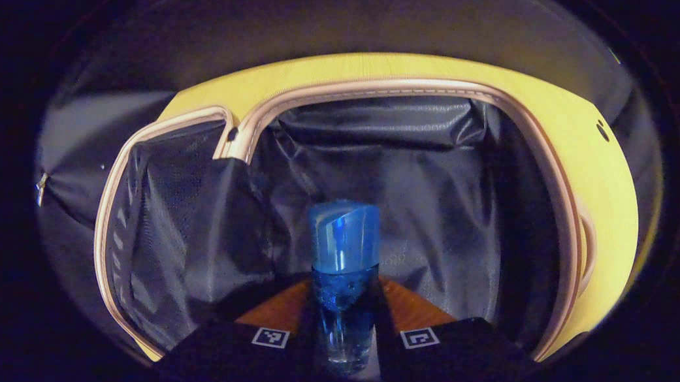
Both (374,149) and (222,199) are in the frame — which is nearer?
(222,199)

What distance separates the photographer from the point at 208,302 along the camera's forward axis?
8.4 cm

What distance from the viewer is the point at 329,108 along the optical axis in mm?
155

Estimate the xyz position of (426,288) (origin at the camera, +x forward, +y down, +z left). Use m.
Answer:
(0.133, 0.085, -0.065)

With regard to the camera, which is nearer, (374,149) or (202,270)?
(202,270)

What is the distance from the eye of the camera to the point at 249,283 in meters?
0.12

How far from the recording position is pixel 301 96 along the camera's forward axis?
146 millimetres

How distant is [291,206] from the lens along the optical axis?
0.537 feet

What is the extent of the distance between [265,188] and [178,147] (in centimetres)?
13.9

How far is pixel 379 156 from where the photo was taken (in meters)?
0.18

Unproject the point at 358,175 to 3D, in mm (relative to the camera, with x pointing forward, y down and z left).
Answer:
(173, -14, -15)

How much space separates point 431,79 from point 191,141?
0.773 ft

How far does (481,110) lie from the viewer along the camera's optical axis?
13.4 centimetres

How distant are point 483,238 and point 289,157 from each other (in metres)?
0.18

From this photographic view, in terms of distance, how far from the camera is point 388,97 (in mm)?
142

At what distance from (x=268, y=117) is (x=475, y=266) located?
21.8 cm

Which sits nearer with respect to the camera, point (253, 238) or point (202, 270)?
point (202, 270)

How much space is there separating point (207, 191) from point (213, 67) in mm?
271

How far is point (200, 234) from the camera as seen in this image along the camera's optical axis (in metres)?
0.11

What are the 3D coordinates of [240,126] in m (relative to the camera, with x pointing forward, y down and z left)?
(0.142, -0.056, 0.078)

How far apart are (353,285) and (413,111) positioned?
5.76 inches
